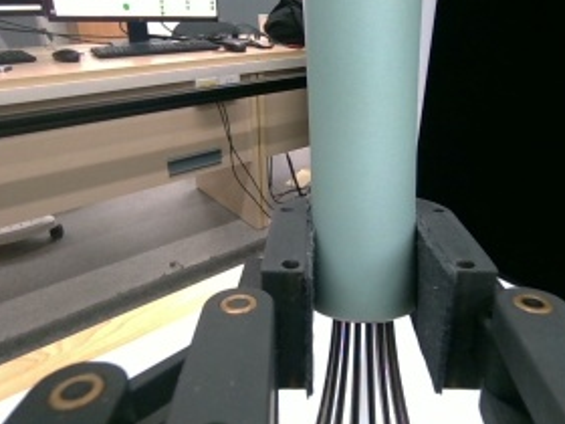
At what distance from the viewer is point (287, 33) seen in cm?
174.5

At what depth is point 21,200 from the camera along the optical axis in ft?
4.360

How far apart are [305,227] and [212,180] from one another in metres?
1.995

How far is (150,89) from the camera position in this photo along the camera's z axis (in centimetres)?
136.8

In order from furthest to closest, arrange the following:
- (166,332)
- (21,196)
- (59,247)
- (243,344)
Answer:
(59,247)
(21,196)
(166,332)
(243,344)

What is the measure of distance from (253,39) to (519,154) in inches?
43.91

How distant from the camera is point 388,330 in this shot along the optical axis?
0.095 meters

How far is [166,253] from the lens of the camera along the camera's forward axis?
1.731 metres

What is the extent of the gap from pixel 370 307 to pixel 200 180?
213.2 centimetres

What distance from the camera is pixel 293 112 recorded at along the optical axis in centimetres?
172.8

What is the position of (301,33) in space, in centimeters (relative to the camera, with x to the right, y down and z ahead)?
(7.7, -70.1, 171.2)

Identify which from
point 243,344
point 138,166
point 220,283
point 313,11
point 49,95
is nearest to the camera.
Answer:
point 243,344

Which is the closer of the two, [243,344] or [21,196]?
[243,344]

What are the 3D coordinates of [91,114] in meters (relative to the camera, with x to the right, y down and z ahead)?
(-0.430, -0.222, 1.021)

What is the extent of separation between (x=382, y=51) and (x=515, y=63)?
41.58 inches

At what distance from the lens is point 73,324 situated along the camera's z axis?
1.411 m

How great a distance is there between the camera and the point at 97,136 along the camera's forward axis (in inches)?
54.34

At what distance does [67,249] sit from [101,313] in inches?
17.99

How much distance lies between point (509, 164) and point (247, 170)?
99.4cm

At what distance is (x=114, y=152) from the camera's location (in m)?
1.424

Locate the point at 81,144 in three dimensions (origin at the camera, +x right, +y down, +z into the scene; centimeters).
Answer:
(-60.3, -20.4, 136.2)

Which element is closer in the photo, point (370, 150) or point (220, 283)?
point (370, 150)

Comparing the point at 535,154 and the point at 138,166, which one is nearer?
the point at 535,154
